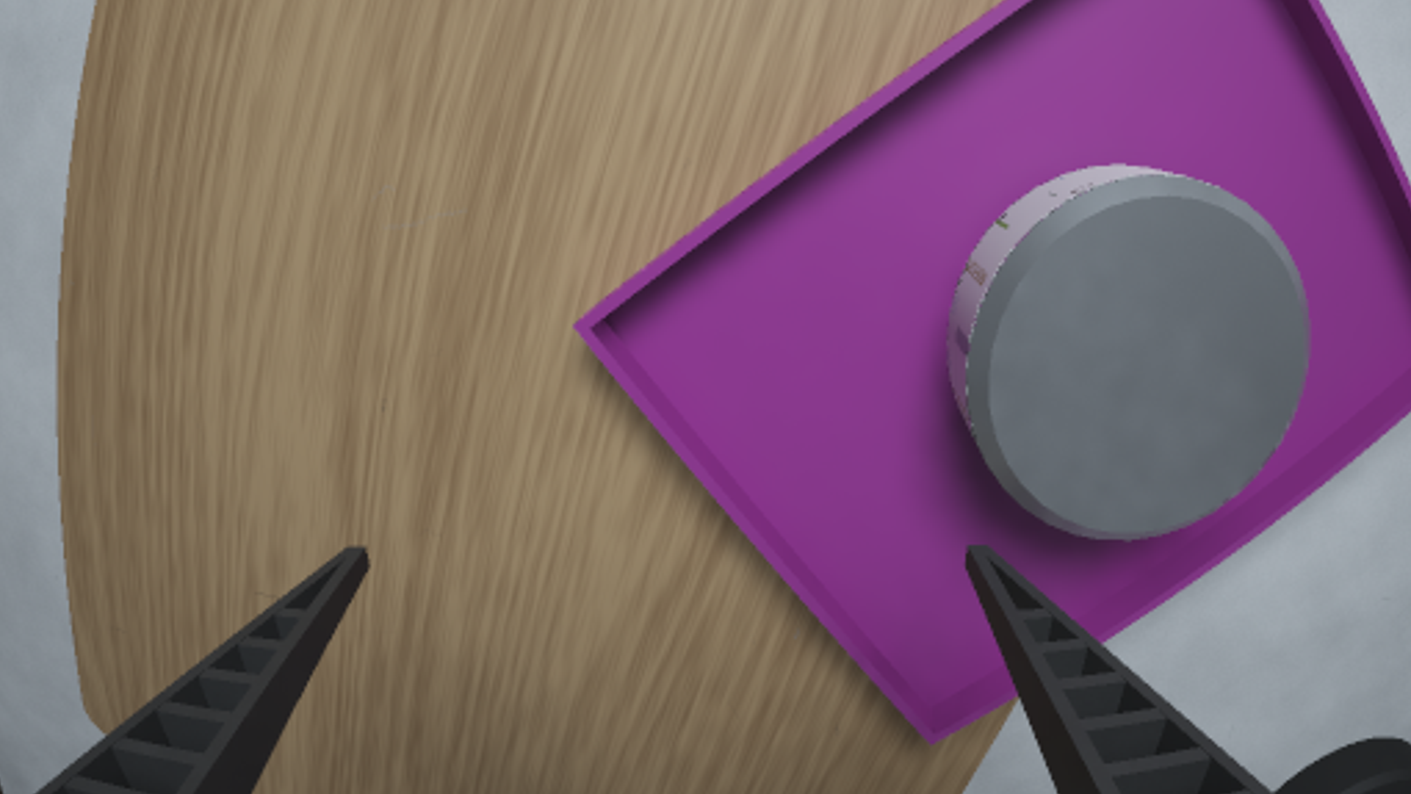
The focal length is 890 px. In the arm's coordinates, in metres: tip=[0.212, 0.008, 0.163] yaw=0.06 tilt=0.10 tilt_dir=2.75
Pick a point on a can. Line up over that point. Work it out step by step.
Can: at (1127, 349)
Where the gripper would land: (705, 411)
Error right in the picture ≈ 0.093 m
Error up in the picture ≈ 0.027 m
Picture right, in the arm's axes = (cos(yaw), sin(yaw)) = (cos(0.06), sin(0.06)) = (0.998, 0.060)
Picture up, in the arm's axes = (-sin(yaw), cos(yaw)) = (-0.060, 0.998)
Move = error right × picture right + error up × picture up = 0.093 × (0.998, 0.060) + 0.027 × (-0.060, 0.998) = (0.091, 0.033) m
New position = tip + move = (0.212, 0.008) + (0.091, 0.033) = (0.303, 0.041) m
Distance to move = √(0.091² + 0.033²) = 0.097 m
Lined up already (within 0.02 m)? 0.097 ≥ 0.02, so no
